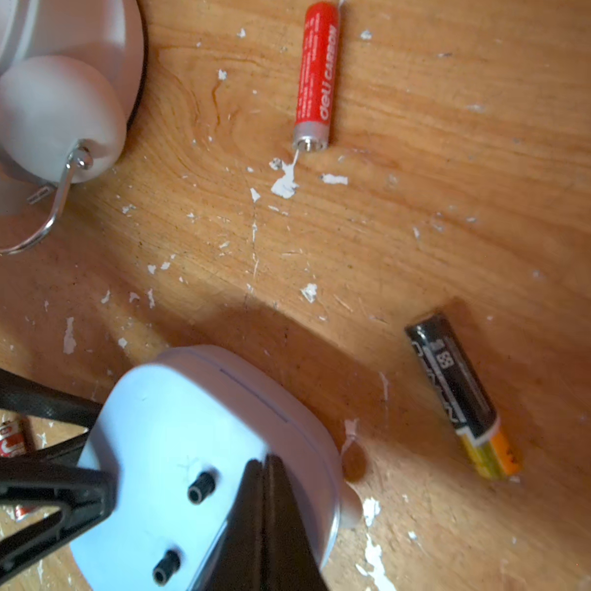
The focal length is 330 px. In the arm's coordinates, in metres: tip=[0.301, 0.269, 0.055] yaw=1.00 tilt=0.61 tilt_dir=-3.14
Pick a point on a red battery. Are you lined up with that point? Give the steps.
Red battery: pixel (313, 77)
Spot straight below the gripper: (304, 426)
Offset right in the image ≈ 0.007 m
Offset up in the image ≈ 0.124 m
Image right, in the arm's axes = (cos(yaw), sin(yaw)) = (cos(1.00), sin(1.00)) = (0.540, 0.841)
Image up, in the arm's axes = (-sin(yaw), cos(yaw)) = (-0.841, 0.540)
Move = offset right * image right + offset up * image up = 0.007 * (0.540, 0.841) + 0.124 * (-0.841, 0.540) = (-0.101, 0.073) m
Target = tip + move = (0.301, 0.269) + (-0.101, 0.073) = (0.200, 0.342) m
Length of the move = sqrt((-0.101)^2 + 0.073^2) = 0.125 m
Lined up (within 0.02 m)? 0.125 >= 0.02, so no
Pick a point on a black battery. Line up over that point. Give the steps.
Black battery: pixel (463, 395)
Spot straight below the gripper: (304, 426)
Offset right in the image ≈ 0.054 m
Offset up in the image ≈ 0.019 m
Image right, in the arm's axes = (cos(yaw), sin(yaw)) = (cos(1.00), sin(1.00)) = (0.540, 0.841)
Image up, in the arm's axes = (-sin(yaw), cos(yaw)) = (-0.841, 0.540)
Move = offset right * image right + offset up * image up = 0.054 * (0.540, 0.841) + 0.019 * (-0.841, 0.540) = (0.013, 0.056) m
Target = tip + move = (0.301, 0.269) + (0.013, 0.056) = (0.314, 0.325) m
Length of the move = sqrt(0.013^2 + 0.056^2) = 0.057 m
Lined up before moving (within 0.02 m)? 0.057 >= 0.02, so no
